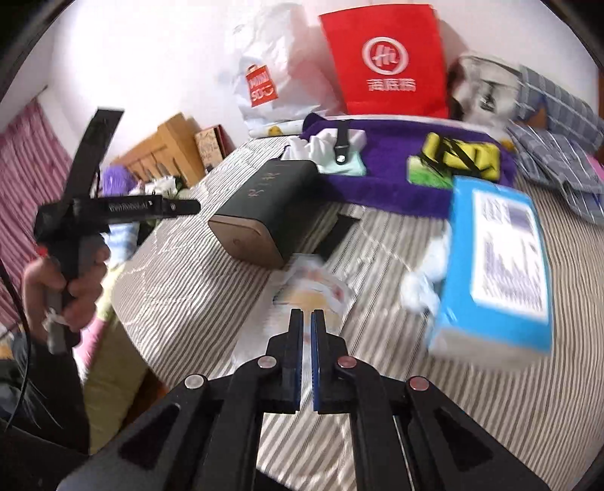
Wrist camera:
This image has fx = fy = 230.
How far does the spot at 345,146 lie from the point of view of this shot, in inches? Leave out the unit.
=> 13.0
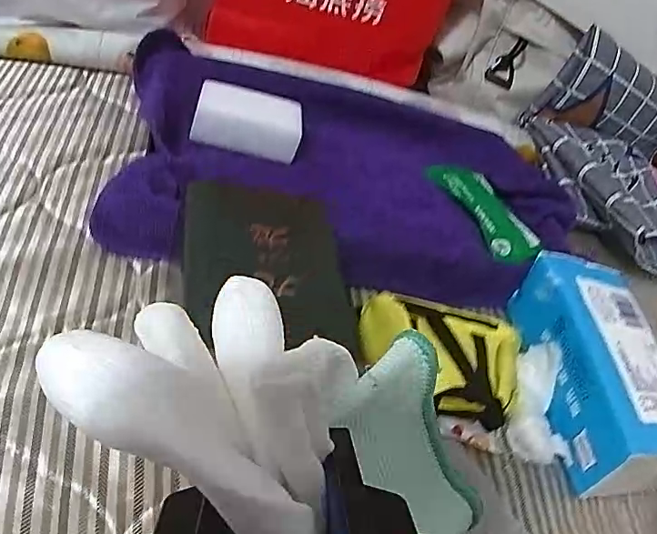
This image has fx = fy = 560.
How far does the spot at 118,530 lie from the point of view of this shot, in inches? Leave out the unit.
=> 8.0
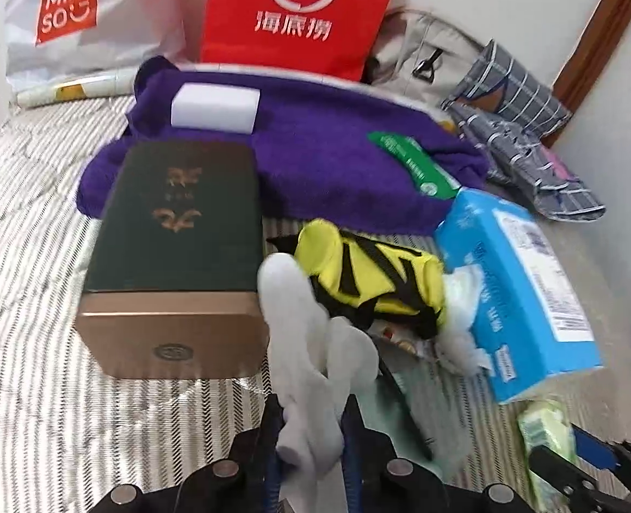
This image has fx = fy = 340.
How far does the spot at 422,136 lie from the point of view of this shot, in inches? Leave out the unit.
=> 15.1
